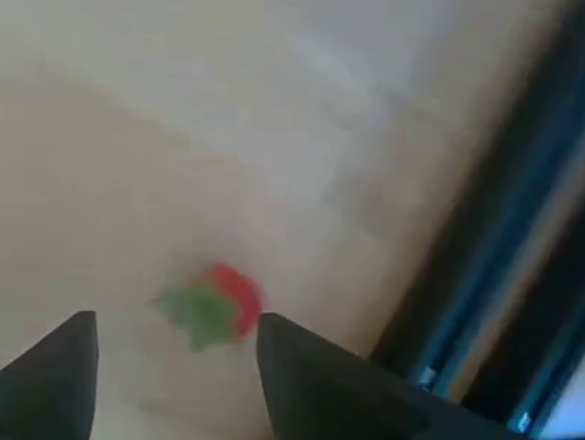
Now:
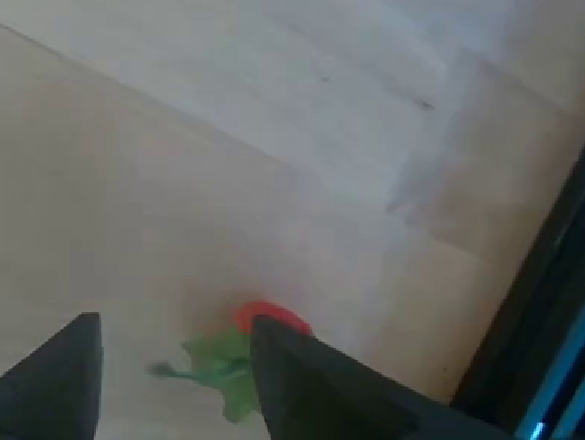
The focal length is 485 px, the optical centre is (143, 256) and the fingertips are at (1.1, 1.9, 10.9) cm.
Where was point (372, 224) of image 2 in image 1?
[311, 214]
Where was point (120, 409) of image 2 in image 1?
[117, 344]
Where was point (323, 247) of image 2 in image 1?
[274, 228]
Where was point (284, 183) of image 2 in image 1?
[243, 179]
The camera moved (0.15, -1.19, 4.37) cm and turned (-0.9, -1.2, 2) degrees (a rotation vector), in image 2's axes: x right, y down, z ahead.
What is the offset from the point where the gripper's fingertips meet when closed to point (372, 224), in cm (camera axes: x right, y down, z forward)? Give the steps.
In image 1: (311, 214)
Lens distortion: small
Without the rotation = (311, 214) rotated by (0.9, 1.2, -2) degrees = (321, 200)
Disparity in x = 321 − 372 = -51 px
Pixels from centre = 321 − 143 = 178 px
Depth = (focal length × move right − pixels from centre × move ahead) / disparity = (485 × 0.15 − 178 × 4.37) / (-51) = (72.75 − 777.86) / (-51) = -705.11 / (-51) = 13.8 cm
Right of the camera = (x − centre x) × depth / focal length = (372 − 143) × 13.8 / 485 = 6.5 cm
Down from the camera = (y − centre y) × depth / focal length = (224 − 256) × 13.8 / 485 = -0.9 cm
From the fingertips = (right, down, depth) − fingertips = (6.5, -0.9, 13.8) − (1.1, 1.9, 10.9) = (5.4, -2.8, 2.9) cm
Between the fingers? no
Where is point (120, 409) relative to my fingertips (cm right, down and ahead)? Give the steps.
In image 1: (117, 344)
Lens distortion: small
Without the rotation = (117, 344) rotated by (0.9, 1.2, -2) degrees = (130, 337)
Disparity in y = 337 − 409 = -72 px
Pixels from centre = 337 − 256 = 81 px
Depth = (focal length × move down − pixels from centre × move ahead) / disparity = (485 × (-1.19) − 81 × 4.37) / (-72) = (-577.15 − 353.97) / (-72) = -931.12 / (-72) = 12.9 cm
Right of the camera = (x − centre x) × depth / focal length = (120 − 143) × 12.9 / 485 = -0.6 cm
Down from the camera = (y − centre y) × depth / focal length = (409 − 256) × 12.9 / 485 = 4.1 cm
From the fingertips = (right, down, depth) − fingertips = (-0.6, 4.1, 12.9) − (1.1, 1.9, 10.9) = (-1.7, 2.2, 2.0) cm
Between the fingers? no
